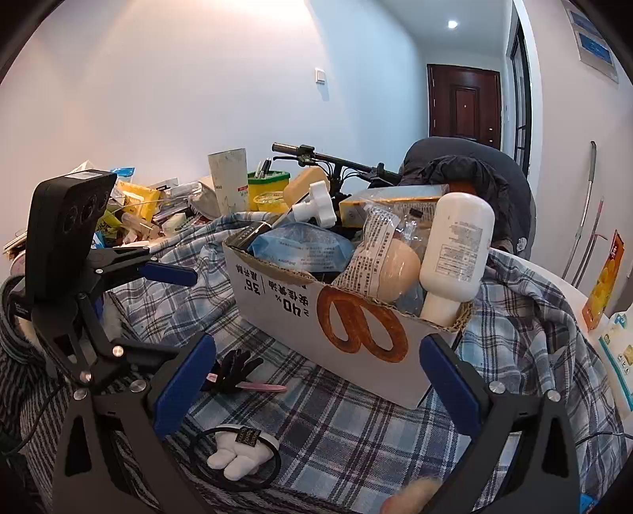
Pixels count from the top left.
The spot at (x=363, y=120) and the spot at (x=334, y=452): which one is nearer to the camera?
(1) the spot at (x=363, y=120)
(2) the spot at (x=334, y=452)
(2) the spot at (x=334, y=452)

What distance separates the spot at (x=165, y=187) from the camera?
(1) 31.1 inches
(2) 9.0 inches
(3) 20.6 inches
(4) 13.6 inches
(3) 20.6 inches

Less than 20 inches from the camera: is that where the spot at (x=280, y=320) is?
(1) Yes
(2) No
(1) Yes

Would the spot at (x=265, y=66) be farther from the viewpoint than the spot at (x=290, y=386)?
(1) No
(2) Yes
(2) Yes

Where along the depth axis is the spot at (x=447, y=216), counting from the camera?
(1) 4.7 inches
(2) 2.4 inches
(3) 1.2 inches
(1) 4.7 inches

